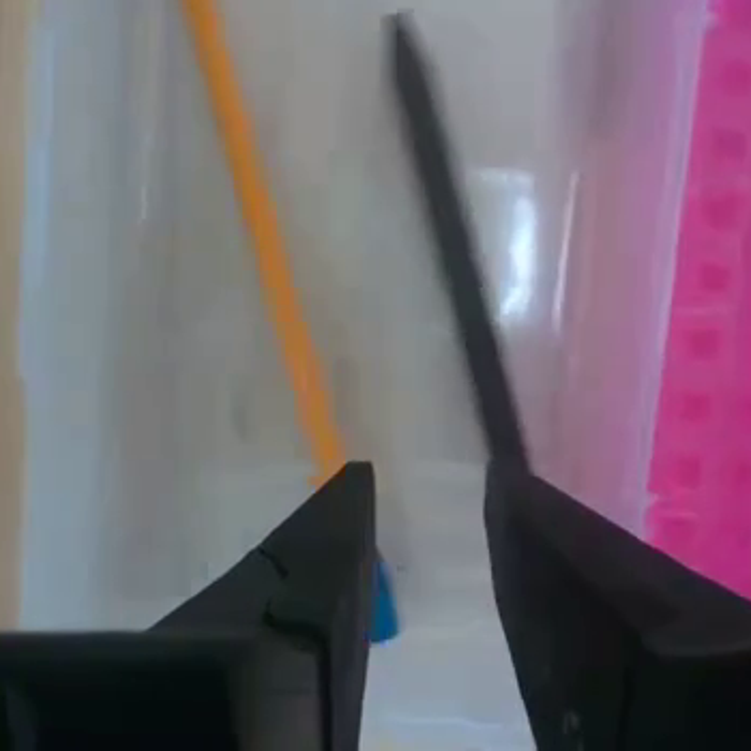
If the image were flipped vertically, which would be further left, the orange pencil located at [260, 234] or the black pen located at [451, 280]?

the orange pencil

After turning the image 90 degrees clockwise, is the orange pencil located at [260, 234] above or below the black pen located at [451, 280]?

above

